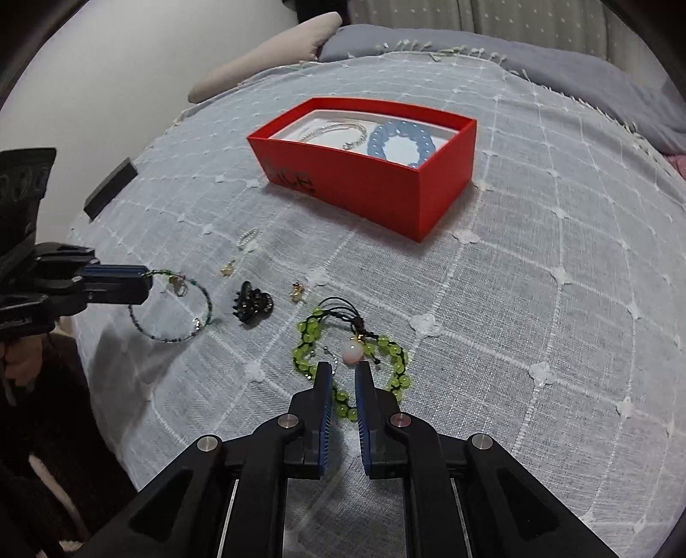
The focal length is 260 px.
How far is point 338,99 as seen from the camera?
204mm

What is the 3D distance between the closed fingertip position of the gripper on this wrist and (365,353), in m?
0.02

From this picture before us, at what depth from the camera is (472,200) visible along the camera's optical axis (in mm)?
177

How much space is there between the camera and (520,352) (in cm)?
11.7

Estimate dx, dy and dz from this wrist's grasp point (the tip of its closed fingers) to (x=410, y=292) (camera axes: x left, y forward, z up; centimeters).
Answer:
(-3.7, 2.0, 4.3)

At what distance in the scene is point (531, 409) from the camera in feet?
0.33

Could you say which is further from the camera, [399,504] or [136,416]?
[136,416]

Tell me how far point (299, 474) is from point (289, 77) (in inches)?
33.59

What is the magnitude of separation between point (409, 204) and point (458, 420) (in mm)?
120

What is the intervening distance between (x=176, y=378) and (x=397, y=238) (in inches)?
7.15

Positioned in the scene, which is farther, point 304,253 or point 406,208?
point 304,253

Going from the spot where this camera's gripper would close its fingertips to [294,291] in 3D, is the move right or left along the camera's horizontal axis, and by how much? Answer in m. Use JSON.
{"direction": "left", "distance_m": 0.032}

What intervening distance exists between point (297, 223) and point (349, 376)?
0.13 meters

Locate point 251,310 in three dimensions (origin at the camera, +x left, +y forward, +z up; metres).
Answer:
(0.057, 0.158, -0.004)

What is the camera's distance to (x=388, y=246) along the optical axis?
6.68 inches

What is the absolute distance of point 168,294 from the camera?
0.650 ft

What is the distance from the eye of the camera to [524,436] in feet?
0.31

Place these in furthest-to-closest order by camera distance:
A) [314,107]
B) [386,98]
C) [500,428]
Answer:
[386,98]
[314,107]
[500,428]

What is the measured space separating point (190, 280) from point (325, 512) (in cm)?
19.8

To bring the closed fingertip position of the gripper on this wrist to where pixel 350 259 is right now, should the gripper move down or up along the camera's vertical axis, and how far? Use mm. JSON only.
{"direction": "up", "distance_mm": 65}

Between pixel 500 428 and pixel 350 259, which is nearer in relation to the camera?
pixel 500 428

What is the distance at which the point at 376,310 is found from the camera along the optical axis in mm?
148

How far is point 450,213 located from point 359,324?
107mm

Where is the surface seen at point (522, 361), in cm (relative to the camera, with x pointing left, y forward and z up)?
(-9.4, 11.5, -3.1)

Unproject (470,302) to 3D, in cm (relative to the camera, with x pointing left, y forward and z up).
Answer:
(-7.2, 13.8, 0.0)

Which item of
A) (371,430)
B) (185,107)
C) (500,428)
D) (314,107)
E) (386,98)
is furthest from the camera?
(185,107)

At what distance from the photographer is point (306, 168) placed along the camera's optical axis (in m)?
0.18
